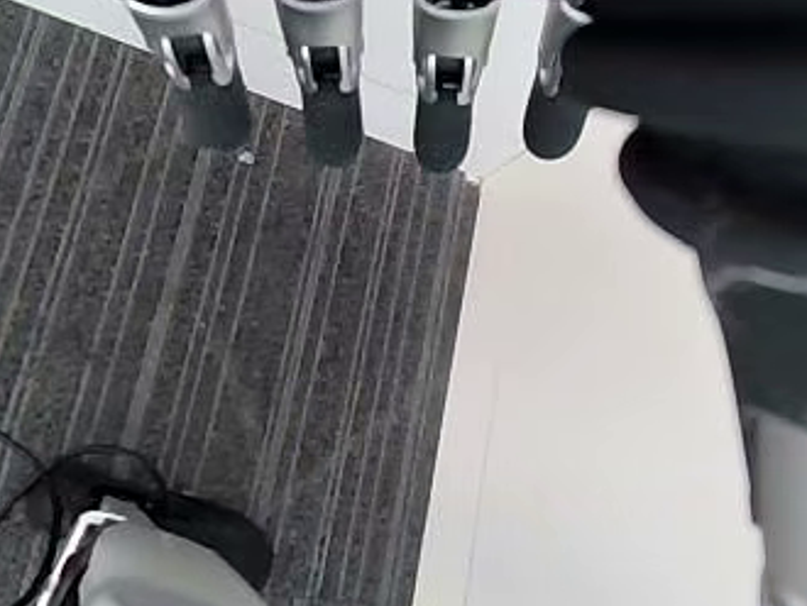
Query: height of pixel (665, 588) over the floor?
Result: 327 millimetres
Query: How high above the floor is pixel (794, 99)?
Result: 634 millimetres
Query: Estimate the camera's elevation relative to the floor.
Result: 666 millimetres
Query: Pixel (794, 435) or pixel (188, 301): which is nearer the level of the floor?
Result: Pixel (188, 301)
